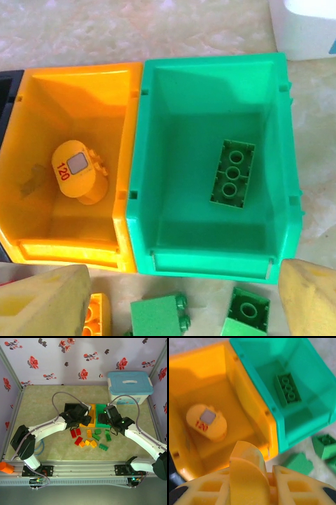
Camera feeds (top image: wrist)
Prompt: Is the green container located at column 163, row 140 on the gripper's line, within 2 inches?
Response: Yep.

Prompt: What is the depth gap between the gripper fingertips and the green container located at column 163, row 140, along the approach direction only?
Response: 18.8 centimeters.

